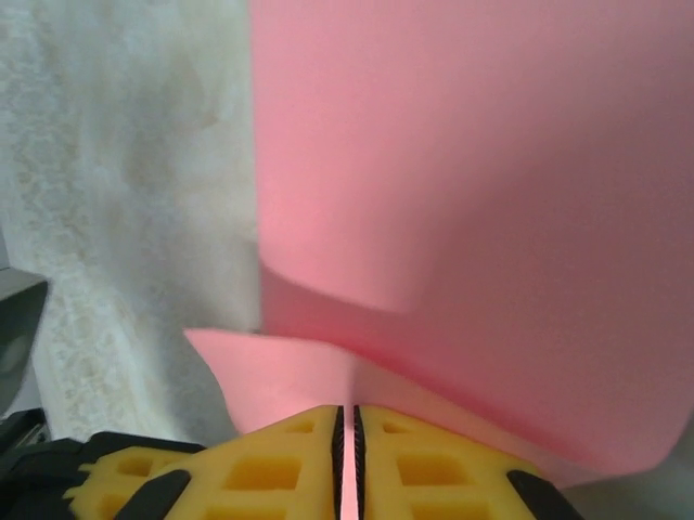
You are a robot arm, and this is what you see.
### Depth check: is the surface at (x=670, y=478) in front of the surface at (x=422, y=327) from the camera's point of view?
Yep

### Depth check: is the surface at (x=652, y=298) in front of the surface at (x=49, y=166) from the camera's point of view?
Yep

### In this picture, how far from the camera is the surface at (x=598, y=471)? Roughly is fine. Tell me briefly.
The surface at (x=598, y=471) sits about 69 millimeters away.

### How far away from the viewer does the surface at (x=465, y=199) sit? Roughly is fine. Tell me briefly.
The surface at (x=465, y=199) sits about 76 millimeters away.

### Guess how far the surface at (x=478, y=434) is from the lens. Roughly is fine. Tell me briefly.
I'd say 81 millimeters.

